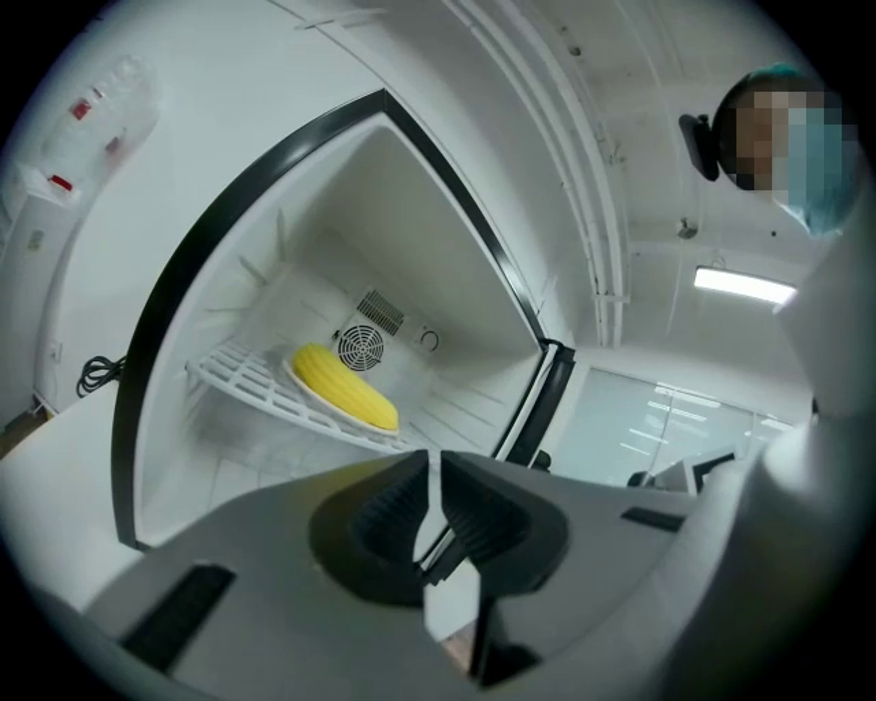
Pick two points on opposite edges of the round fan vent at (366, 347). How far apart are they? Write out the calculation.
True size ≈ 7.7 cm
Edges: (338, 347), (382, 347)
Size in pixels = 382 − 338 = 44 px
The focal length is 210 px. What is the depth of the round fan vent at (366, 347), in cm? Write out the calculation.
Depth = focal length × true size ÷ size in pixels = 210 × 7.7 ÷ 44 = 36.8 cm
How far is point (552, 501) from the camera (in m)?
0.052
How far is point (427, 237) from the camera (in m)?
0.217
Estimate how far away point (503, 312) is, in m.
0.283
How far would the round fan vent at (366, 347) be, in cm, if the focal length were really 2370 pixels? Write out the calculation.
Depth = focal length × true size ÷ size in pixels = 2370 × 7.7 ÷ 44 = 414.8 cm
